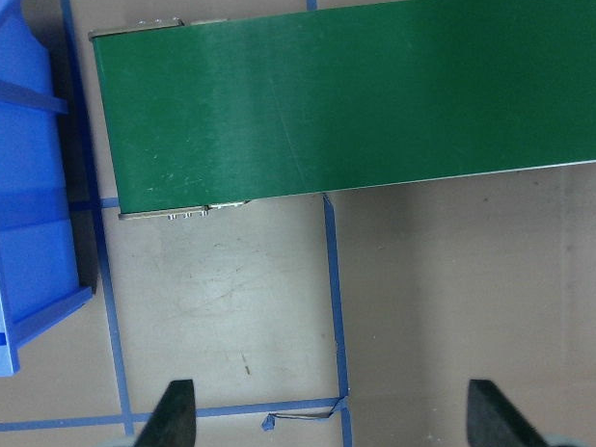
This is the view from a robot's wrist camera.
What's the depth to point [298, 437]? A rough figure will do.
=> 0.49 meters
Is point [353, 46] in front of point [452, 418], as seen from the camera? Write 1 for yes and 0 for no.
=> 1
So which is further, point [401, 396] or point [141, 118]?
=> Point [401, 396]
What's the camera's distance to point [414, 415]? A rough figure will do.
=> 0.49 meters
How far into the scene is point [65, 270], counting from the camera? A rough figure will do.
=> 0.44 meters
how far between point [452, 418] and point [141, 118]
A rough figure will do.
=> 0.44 meters
